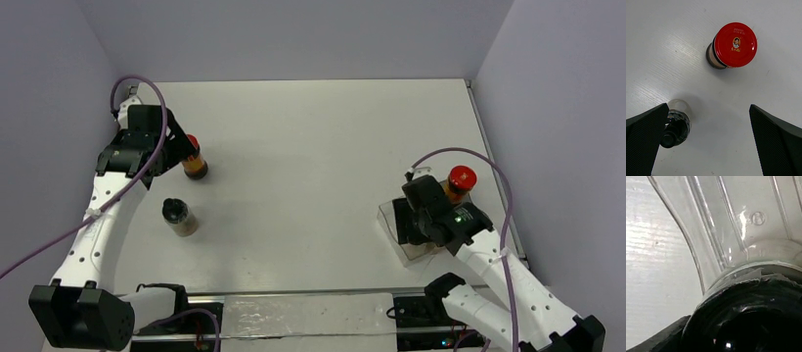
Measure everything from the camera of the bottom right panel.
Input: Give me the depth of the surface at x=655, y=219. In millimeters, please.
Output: 234 millimeters
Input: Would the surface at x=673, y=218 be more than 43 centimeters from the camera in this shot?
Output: No
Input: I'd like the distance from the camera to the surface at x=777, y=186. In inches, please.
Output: 8.6 inches
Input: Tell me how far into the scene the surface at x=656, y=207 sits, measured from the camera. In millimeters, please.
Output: 232 millimeters
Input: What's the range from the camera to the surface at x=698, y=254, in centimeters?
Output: 23.8 centimeters
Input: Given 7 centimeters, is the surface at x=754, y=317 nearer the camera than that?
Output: No
